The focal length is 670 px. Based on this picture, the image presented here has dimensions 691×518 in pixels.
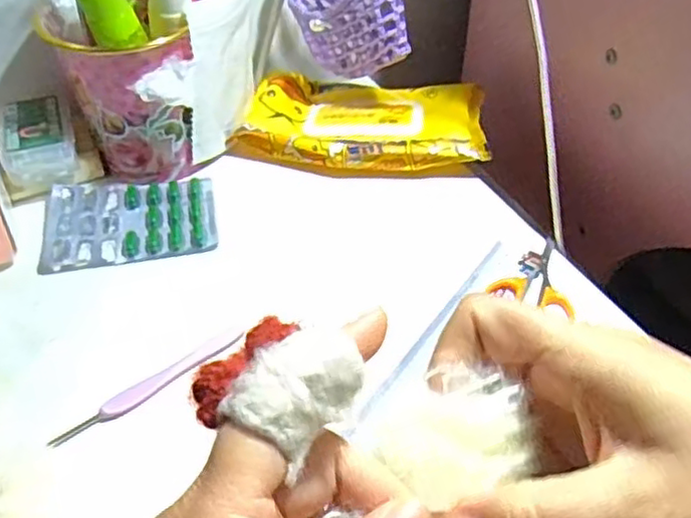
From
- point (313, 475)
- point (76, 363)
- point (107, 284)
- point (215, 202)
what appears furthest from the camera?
point (215, 202)

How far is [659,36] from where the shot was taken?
0.43 metres

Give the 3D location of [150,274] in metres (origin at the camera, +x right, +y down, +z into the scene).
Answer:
(-0.134, 0.011, 0.458)

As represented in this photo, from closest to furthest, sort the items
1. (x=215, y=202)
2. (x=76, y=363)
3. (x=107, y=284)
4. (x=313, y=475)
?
(x=313, y=475) → (x=76, y=363) → (x=107, y=284) → (x=215, y=202)

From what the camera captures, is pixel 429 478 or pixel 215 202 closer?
pixel 429 478

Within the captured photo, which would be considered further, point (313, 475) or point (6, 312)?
point (6, 312)

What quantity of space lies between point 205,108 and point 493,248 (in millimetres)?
234

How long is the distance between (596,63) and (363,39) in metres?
0.17

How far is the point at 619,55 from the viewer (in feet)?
1.51

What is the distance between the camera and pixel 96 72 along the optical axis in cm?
44.4

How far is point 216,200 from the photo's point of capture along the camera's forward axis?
1.663 feet

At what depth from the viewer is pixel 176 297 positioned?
1.458 ft

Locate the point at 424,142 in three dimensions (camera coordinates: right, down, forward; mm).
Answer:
(61, -90, 514)

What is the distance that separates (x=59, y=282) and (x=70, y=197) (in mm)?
83

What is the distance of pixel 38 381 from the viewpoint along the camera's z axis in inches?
15.40

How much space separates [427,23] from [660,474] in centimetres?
53.8

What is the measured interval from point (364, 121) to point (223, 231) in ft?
0.50

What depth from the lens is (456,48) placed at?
641 mm

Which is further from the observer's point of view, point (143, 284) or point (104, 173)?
point (104, 173)

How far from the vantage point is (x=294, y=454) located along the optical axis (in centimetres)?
18.3

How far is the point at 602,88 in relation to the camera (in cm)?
48.2

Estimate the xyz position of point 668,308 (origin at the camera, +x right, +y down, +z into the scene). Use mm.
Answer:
(367, 56, 759)

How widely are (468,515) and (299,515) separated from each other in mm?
51
